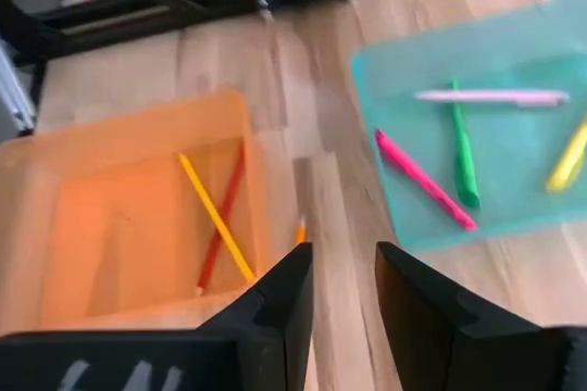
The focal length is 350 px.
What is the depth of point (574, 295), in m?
0.282
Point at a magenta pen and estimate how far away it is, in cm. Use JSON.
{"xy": [421, 178], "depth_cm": 32.9}
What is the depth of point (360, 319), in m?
0.298
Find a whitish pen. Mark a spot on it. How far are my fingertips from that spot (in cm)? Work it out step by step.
Where the fingertips would meet: at (350, 256), depth ≈ 10.9 cm
Whitish pen: at (491, 97), depth ≈ 34.8 cm
Forward = object depth - fingertip depth = 34.8 - 10.9 = 23.9 cm
Right of the fingertips ≈ 16.4 cm
Down from the fingertips ≈ -11.7 cm
Distance = √(forward² + right² + down²) = √(23.9² + 16.4² + (-11.7)²) = 31.3 cm
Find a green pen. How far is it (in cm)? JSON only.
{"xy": [461, 158], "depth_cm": 32.7}
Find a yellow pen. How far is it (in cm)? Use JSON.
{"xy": [581, 137], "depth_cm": 31.6}
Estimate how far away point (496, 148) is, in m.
0.338
